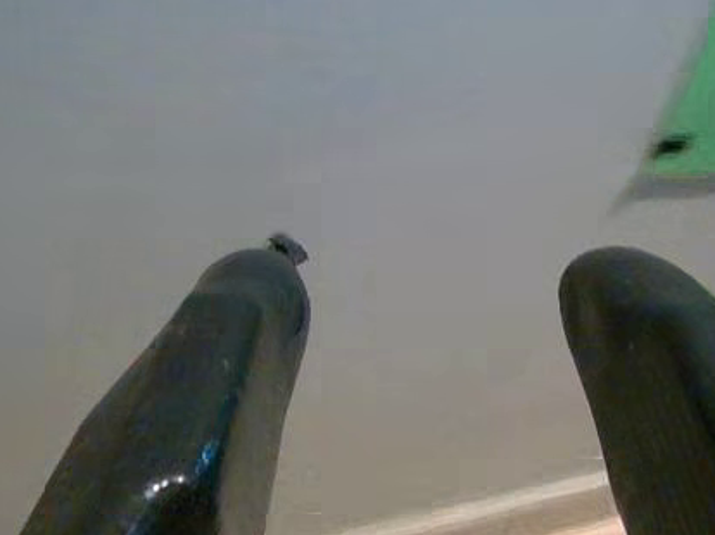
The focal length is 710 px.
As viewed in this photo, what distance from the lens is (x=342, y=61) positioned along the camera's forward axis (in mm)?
459

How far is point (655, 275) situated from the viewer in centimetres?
8.5

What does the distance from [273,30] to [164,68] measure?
0.070 m

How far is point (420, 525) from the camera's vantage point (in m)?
0.885

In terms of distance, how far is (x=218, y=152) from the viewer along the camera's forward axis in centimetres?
47.4

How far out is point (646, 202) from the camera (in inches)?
25.30

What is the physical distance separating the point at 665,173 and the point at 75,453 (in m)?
0.646

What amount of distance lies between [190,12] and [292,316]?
366 millimetres

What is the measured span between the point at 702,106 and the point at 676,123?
0.026 meters

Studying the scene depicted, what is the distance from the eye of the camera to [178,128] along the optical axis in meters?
0.454

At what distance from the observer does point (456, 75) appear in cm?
49.3

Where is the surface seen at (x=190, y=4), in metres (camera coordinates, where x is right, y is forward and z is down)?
(-0.097, 0.403, -0.154)

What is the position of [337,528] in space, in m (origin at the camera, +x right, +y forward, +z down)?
(-0.022, 0.845, 0.302)

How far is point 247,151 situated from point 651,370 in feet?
1.410

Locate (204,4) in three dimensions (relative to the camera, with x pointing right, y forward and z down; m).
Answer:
(-0.090, 0.405, -0.154)

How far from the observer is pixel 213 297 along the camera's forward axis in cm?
7.9

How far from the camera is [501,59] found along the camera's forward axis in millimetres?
496

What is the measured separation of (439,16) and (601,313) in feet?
1.345
